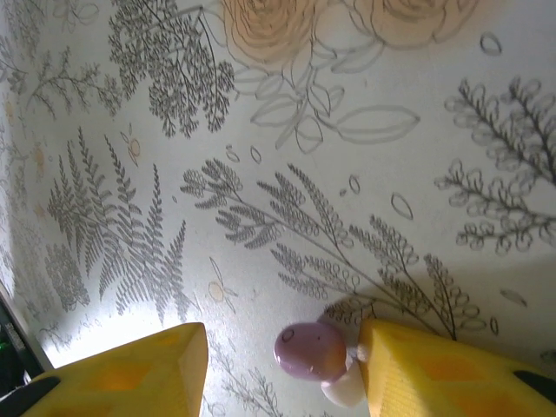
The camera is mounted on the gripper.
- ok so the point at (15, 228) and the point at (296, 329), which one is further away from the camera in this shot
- The point at (15, 228) is more distant.
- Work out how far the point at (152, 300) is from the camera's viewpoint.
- I'd say 16.5 cm.
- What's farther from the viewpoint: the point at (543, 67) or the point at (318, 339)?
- It's the point at (318, 339).
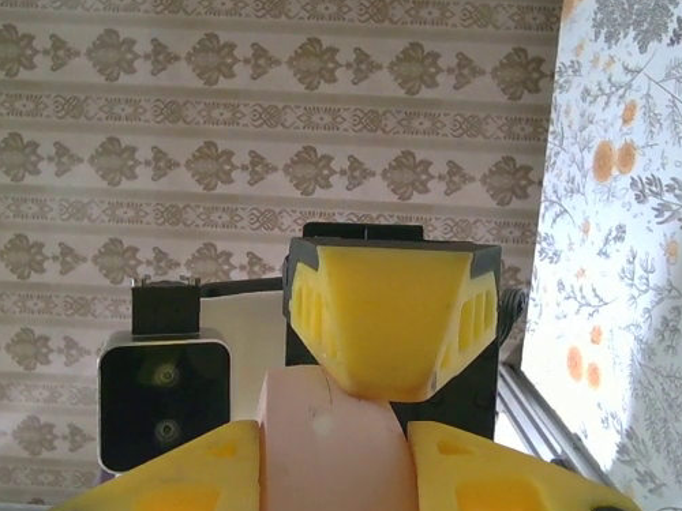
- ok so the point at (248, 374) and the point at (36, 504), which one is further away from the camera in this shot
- The point at (36, 504) is more distant.
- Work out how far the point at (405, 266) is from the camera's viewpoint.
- I'd say 10.6 cm.
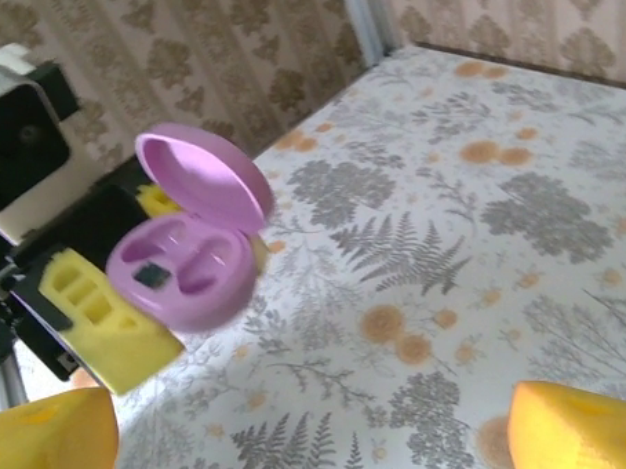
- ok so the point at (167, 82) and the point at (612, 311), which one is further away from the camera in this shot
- The point at (167, 82) is more distant.
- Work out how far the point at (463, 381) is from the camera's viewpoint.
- I'd say 42.8 cm.
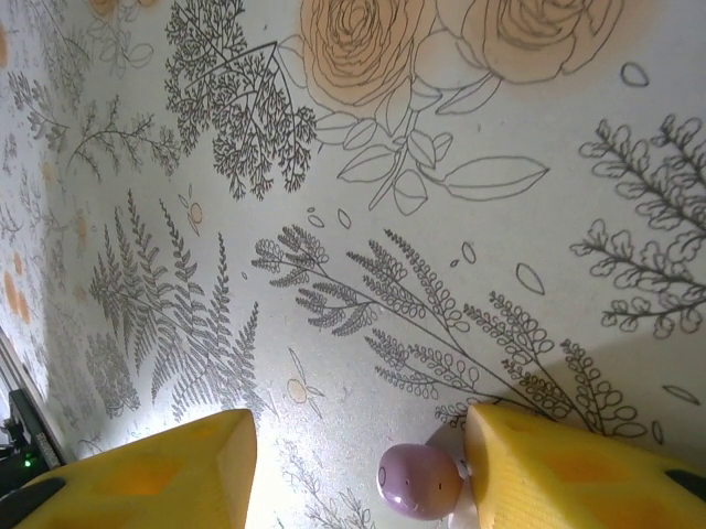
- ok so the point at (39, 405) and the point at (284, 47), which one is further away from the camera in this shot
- The point at (39, 405) is more distant.
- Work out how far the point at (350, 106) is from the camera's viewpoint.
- I'd say 10.3 cm.
